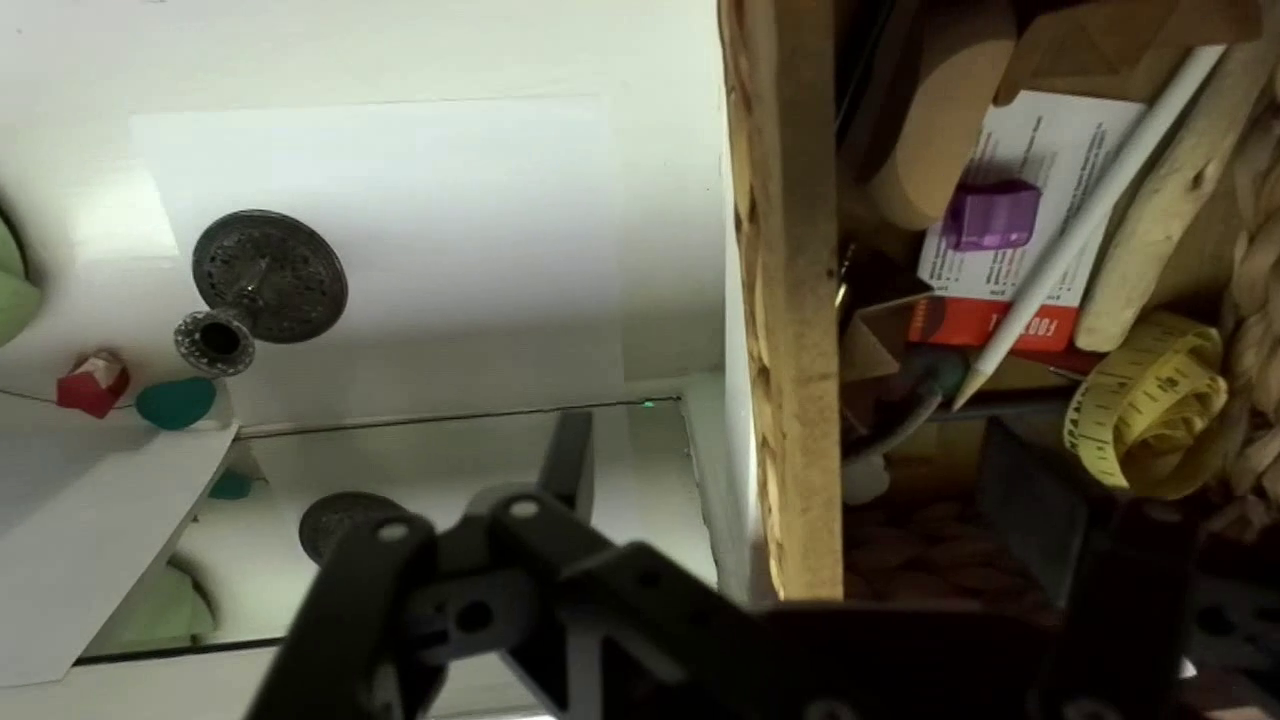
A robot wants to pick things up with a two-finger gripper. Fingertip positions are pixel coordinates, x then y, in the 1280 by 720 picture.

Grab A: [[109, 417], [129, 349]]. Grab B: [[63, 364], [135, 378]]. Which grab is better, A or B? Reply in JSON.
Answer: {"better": "B", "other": "blocked"}

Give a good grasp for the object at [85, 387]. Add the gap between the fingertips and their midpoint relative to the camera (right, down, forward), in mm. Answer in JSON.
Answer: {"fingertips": [[41, 378], [155, 375]], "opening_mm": 72, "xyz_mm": [-369, 10, 497]}

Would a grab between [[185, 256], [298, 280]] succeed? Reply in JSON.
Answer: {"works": false, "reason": "misses"}

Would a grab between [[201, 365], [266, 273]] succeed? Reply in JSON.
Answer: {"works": true}

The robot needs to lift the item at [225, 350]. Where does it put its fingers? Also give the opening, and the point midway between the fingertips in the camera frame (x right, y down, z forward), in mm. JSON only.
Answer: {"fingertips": [[183, 289], [282, 354]], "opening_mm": 63, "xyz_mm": [-242, -24, 432]}

